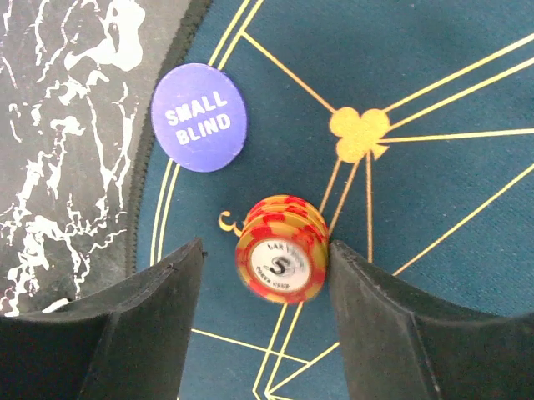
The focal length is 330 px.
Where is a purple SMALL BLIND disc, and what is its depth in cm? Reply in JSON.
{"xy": [198, 112], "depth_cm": 14.6}
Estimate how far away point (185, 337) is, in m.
0.12
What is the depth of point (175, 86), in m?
0.14
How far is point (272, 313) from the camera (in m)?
0.17
